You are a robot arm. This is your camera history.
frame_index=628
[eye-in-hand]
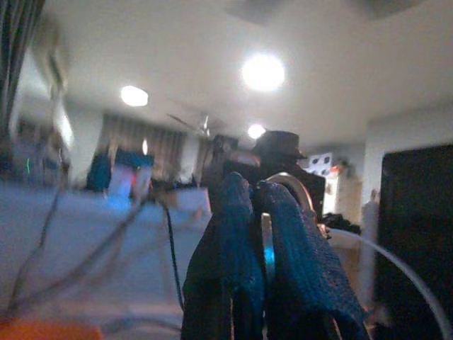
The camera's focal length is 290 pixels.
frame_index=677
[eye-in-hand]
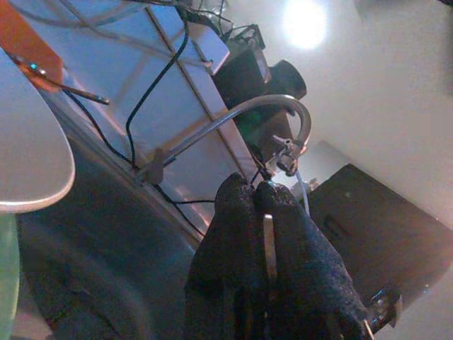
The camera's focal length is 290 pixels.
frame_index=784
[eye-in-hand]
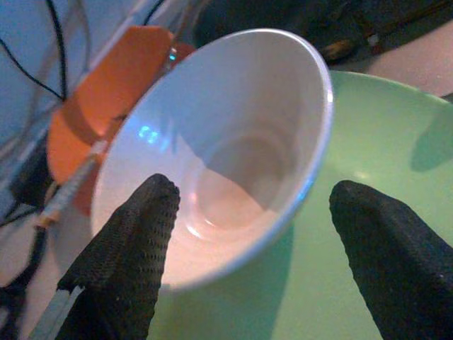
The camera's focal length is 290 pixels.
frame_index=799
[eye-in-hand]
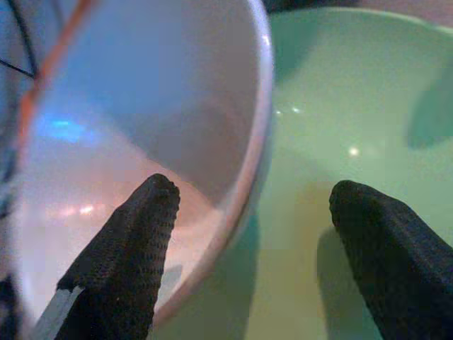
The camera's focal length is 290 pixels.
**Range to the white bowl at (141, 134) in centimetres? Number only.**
16.7

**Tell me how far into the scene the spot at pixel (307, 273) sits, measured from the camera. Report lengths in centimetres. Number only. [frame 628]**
6.0

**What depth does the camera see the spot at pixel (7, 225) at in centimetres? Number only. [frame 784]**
45.2

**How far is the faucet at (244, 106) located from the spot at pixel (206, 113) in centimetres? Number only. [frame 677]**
8.7

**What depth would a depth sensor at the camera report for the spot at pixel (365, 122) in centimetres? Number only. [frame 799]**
12.3

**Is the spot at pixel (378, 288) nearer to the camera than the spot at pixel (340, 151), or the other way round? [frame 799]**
spot at pixel (378, 288)

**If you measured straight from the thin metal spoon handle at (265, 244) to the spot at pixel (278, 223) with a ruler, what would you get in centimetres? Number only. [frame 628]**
0.8

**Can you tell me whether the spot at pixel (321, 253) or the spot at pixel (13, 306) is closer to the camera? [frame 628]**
spot at pixel (321, 253)

